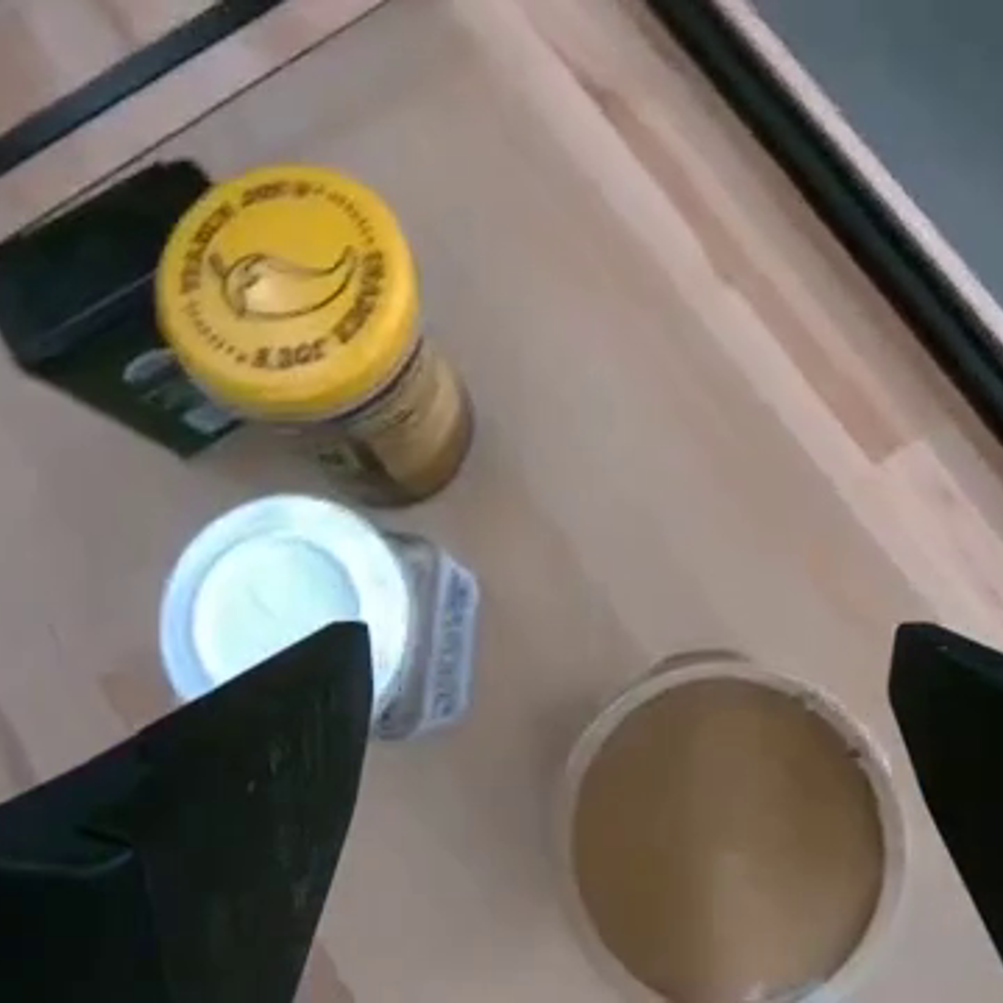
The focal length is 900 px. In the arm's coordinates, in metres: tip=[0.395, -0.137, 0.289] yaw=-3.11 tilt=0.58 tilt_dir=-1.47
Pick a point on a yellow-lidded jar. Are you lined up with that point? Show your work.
Yellow-lidded jar: pixel (285, 274)
Where the gripper would land: (627, 674)
Gap right in the image ≈ -0.062 m
Gap up in the image ≈ 0.071 m
Image right, in the arm's axes = (cos(yaw), sin(yaw)) = (cos(-3.11), sin(-3.11)) = (-1.000, -0.032)
Image up, in the arm's axes = (-sin(yaw), cos(yaw)) = (0.032, -1.000)
Move = gap right · image right + gap up · image up = -0.062 · (-1.000, -0.032) + 0.071 · (0.032, -1.000) = (0.064, -0.069) m
Goal = tip + move = (0.395, -0.137) + (0.064, -0.069) = (0.459, -0.206) m
Length of the move = √(0.064² + (-0.069)²) = 0.094 m
Lined up (within 0.02 m)? 0.094 ≥ 0.02, so no
